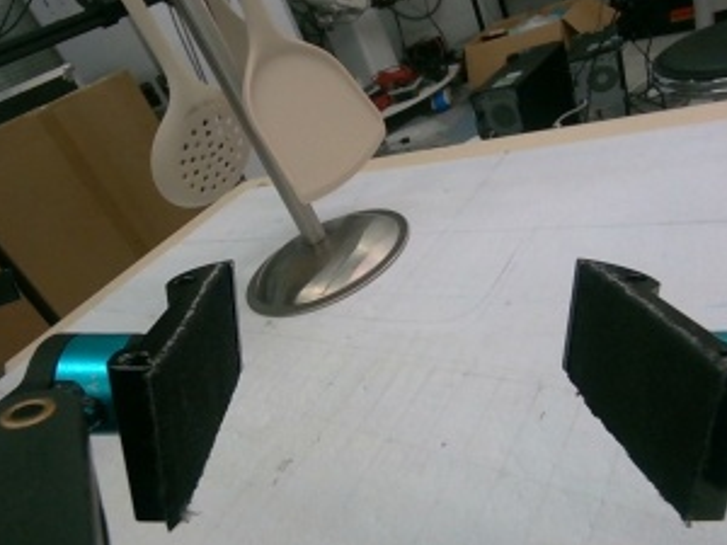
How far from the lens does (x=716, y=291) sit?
0.24m

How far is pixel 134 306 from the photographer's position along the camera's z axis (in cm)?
53.6

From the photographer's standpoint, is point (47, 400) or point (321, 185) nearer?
point (47, 400)

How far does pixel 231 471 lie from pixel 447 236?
219 millimetres

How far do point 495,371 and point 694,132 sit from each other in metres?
0.25

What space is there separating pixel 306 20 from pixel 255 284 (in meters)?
3.00

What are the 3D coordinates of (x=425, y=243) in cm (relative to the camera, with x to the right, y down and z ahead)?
(4.6, -2.2, 39.7)

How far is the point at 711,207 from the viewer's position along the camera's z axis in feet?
0.97

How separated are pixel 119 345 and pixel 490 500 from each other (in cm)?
17.2

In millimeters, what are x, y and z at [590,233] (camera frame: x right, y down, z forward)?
(137, -23, 322)

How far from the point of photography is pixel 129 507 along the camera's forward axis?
28.4 cm

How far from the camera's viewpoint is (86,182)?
1.93m

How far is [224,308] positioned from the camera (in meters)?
0.10

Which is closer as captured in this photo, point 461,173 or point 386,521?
point 386,521

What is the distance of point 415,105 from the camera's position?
317.0cm

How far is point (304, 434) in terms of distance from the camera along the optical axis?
0.909 feet

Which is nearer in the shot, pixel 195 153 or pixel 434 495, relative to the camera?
pixel 434 495

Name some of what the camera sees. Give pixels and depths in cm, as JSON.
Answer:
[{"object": "perforated spoon", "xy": [197, 148], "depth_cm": 43.5}]
